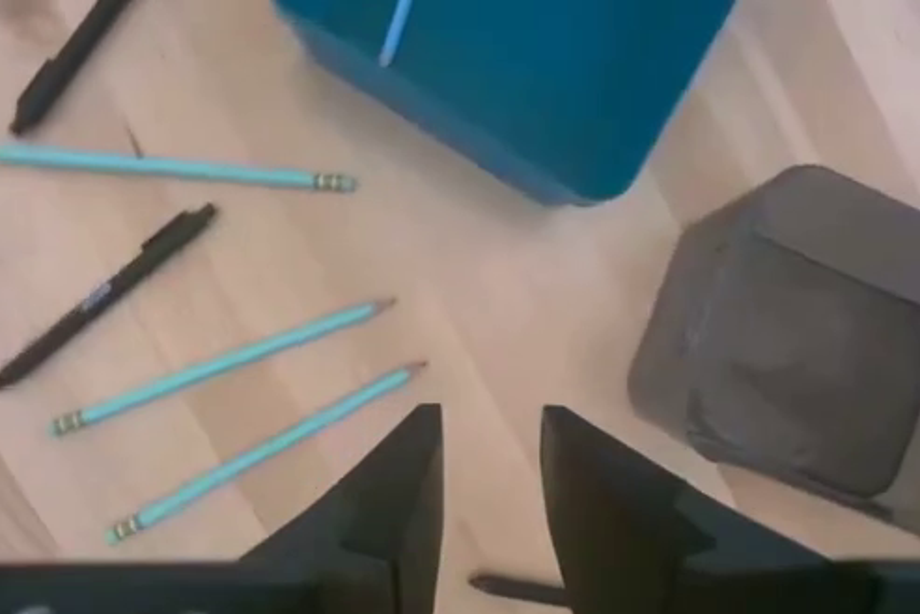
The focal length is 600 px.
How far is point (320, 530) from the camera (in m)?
0.06
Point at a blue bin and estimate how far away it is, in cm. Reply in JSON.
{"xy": [542, 83], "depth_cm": 33.0}
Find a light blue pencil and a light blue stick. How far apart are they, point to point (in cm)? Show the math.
Light blue pencil: pixel (155, 512), depth ~ 31.6 cm
Light blue stick: pixel (23, 155), depth ~ 30.2 cm
Gap in the image plane ~ 19.4 cm
Depth gap = 31.6 - 30.2 = 1.4 cm
Total distance = sqrt(gap in the image plane**2 + depth gap**2) = sqrt(19.4**2 + 1.4**2) = 19.5 cm
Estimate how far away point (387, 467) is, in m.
0.08
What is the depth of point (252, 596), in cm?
3.3
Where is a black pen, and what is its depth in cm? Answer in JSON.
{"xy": [180, 232], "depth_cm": 30.9}
